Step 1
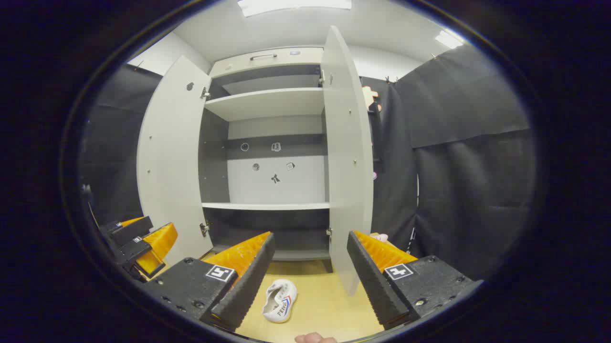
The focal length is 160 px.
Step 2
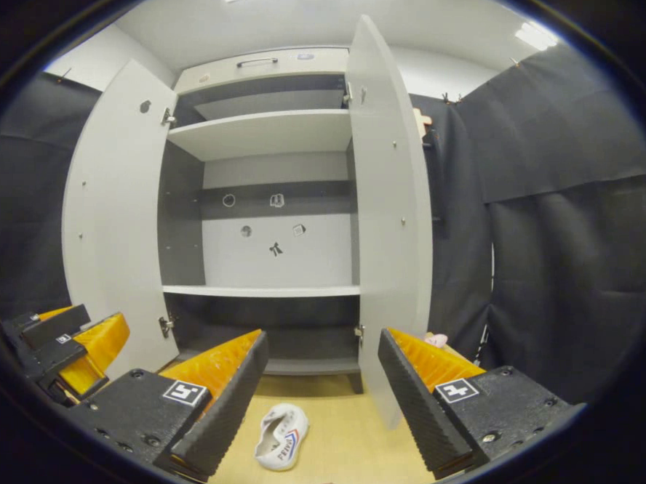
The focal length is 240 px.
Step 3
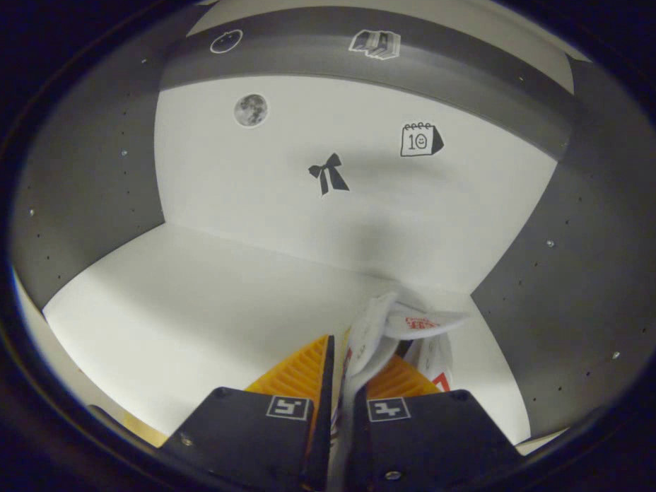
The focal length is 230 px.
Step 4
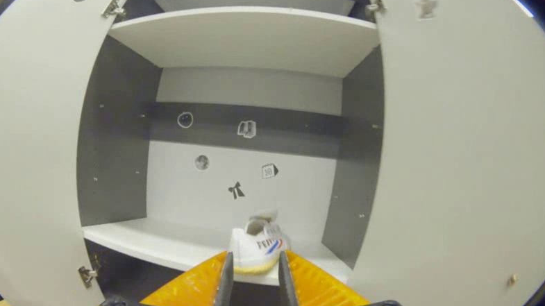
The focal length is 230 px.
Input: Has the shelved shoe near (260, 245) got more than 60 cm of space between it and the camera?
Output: No
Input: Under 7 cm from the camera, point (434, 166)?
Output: No
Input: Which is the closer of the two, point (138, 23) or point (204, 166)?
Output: Point (138, 23)
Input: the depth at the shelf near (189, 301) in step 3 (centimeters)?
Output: About 18.2 cm
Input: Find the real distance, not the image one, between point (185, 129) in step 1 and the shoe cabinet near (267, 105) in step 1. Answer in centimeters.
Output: About 36.1 cm
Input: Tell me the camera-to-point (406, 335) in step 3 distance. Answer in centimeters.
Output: About 11.2 cm
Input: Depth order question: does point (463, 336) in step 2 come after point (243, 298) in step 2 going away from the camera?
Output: Yes
